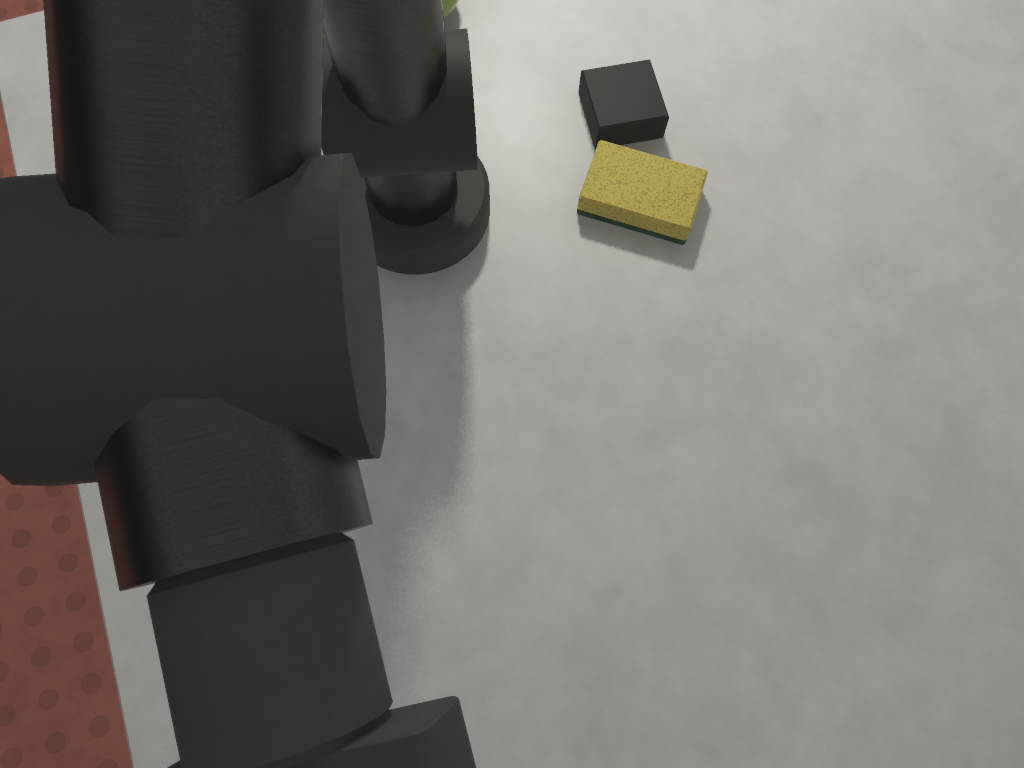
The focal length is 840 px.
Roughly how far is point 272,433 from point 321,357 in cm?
2.5

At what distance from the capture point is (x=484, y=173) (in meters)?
0.651

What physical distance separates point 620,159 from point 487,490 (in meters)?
0.284

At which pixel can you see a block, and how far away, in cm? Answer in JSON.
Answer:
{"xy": [623, 103], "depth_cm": 68.0}

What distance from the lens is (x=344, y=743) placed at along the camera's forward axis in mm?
211

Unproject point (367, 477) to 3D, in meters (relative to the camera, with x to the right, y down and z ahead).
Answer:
(-0.104, 0.067, 0.600)

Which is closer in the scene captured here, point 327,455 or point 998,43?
point 327,455

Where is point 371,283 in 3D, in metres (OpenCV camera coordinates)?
(-0.045, -0.032, 0.266)

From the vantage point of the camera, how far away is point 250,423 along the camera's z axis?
0.692ft

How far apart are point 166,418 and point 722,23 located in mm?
691

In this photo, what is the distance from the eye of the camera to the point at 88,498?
59.2 cm

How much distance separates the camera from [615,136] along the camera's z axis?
2.253 feet

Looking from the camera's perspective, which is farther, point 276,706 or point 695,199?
point 695,199

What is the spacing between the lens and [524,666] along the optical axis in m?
0.557

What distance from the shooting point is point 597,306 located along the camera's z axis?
2.131 ft

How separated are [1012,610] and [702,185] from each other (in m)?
0.377

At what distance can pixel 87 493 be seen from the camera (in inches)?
23.35
